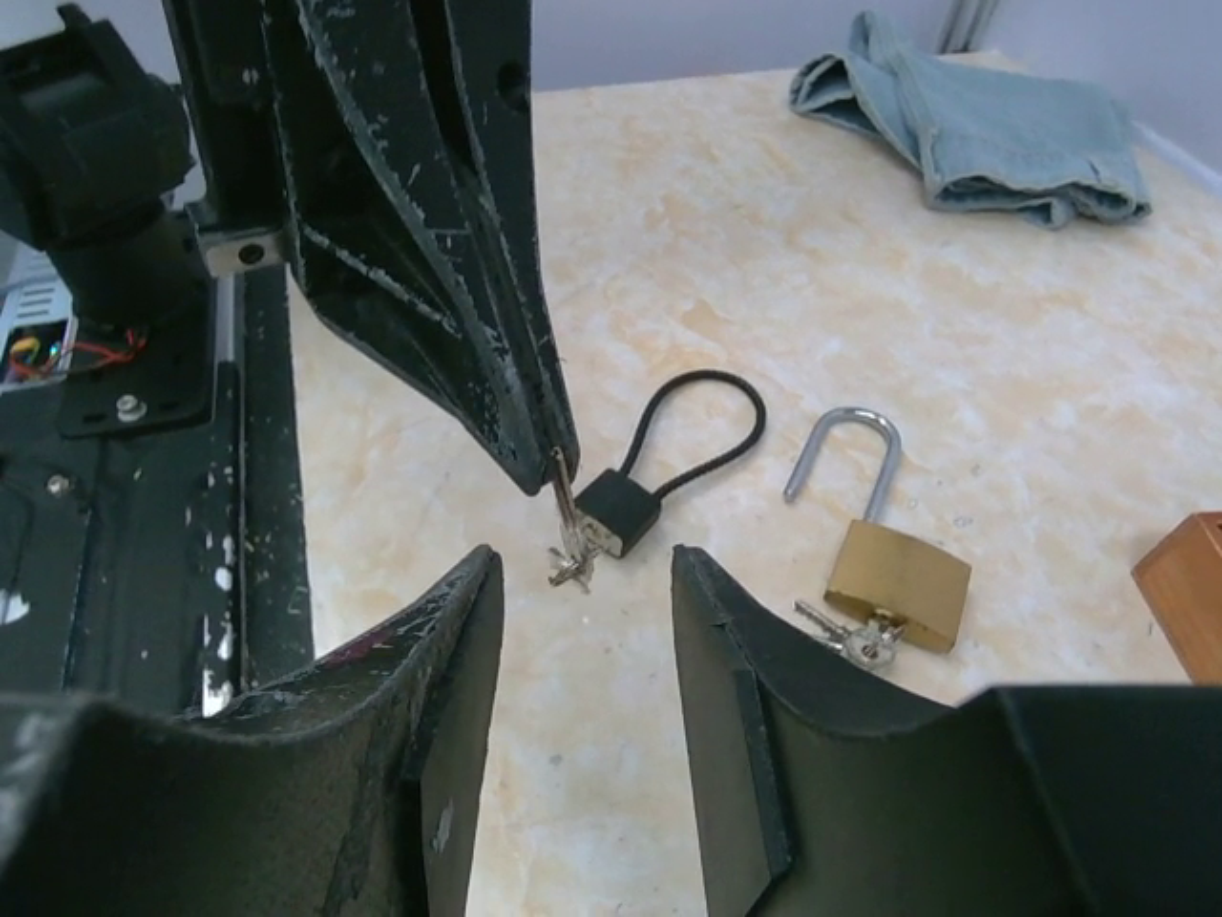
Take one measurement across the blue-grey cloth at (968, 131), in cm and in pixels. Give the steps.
True size ≈ 27.8 cm
Endpoints: (797, 75), (1147, 190)
Size in pixels = √((1147 - 797)² + (190 - 75)²) = 368 px
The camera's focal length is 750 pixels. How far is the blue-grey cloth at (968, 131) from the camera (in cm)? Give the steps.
Distance = focal length × true size / size in pixels = 750 × 27.8 / 368 = 56.7 cm
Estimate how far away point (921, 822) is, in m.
0.045
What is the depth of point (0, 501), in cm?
34.5
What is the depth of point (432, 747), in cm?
8.2
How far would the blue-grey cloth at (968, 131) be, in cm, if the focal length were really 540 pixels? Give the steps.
Distance = focal length × true size / size in pixels = 540 × 27.8 / 368 = 40.8 cm
